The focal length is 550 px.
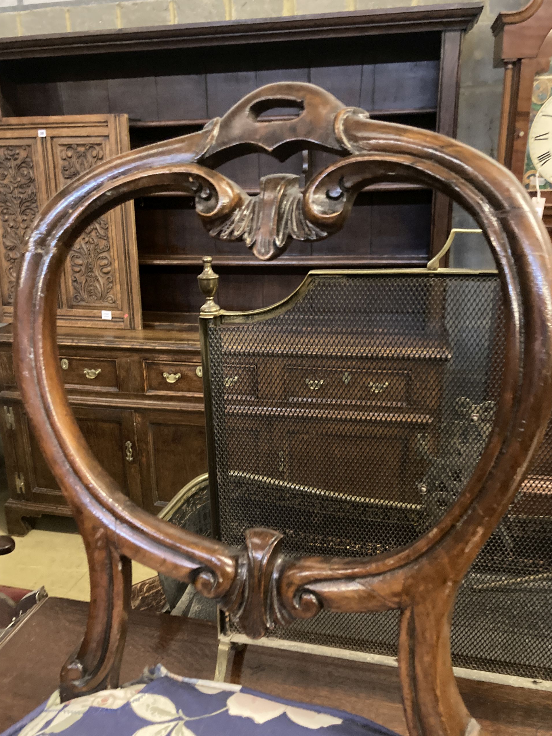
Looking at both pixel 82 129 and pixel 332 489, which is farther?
pixel 82 129

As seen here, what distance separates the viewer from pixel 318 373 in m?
1.01

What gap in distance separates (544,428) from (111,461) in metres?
2.13

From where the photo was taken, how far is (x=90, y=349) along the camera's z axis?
6.92ft

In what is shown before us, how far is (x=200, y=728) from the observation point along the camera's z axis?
0.44m

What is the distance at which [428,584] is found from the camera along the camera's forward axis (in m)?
0.37

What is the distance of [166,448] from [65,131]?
1.25 m

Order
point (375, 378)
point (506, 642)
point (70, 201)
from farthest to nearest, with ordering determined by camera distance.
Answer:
point (375, 378), point (506, 642), point (70, 201)

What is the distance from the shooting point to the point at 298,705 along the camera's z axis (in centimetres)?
47

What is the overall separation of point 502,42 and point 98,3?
5.43ft

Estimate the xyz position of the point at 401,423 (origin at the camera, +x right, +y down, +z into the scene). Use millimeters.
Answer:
(203, 89, 879)

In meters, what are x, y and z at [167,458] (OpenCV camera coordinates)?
(-0.43, 0.36, 2.18)

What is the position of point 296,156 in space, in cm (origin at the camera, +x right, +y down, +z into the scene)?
(9, -87, 224)

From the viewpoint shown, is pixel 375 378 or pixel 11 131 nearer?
pixel 375 378

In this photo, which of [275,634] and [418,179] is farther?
[275,634]

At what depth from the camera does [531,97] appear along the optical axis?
1.70 meters

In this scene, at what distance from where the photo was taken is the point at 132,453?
220 cm

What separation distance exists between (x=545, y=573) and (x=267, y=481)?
43cm

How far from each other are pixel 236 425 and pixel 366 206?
169 cm

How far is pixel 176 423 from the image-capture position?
212 cm

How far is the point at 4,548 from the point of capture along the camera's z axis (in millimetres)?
1118

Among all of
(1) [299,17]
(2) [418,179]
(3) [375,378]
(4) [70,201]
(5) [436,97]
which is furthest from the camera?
(5) [436,97]

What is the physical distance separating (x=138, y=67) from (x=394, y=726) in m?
2.50
